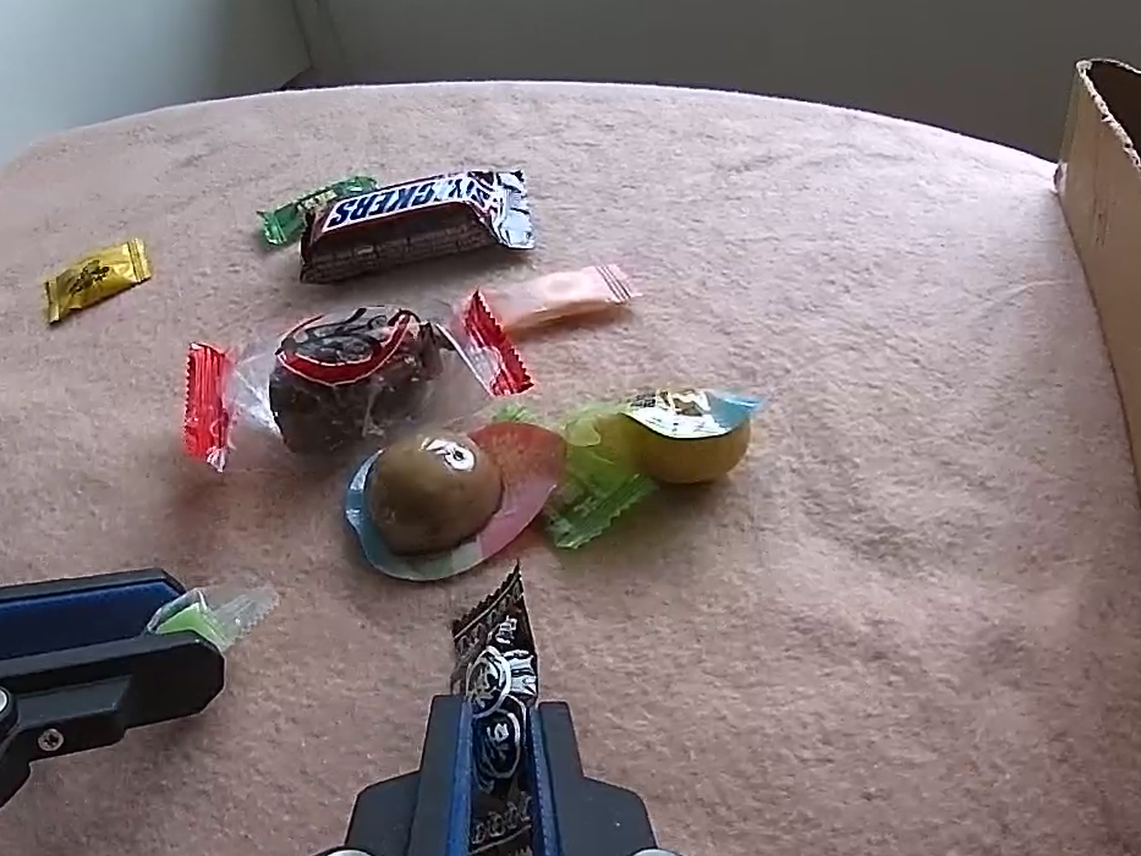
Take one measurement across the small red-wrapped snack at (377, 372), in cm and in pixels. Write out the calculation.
Physical size ≈ 8.2 cm
Edges: (185, 419), (511, 341)
Size in pixels = √((511 - 185)² + (419 - 341)²) = 335 px
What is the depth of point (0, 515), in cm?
19.5
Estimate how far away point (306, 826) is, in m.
0.131
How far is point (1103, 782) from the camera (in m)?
0.105
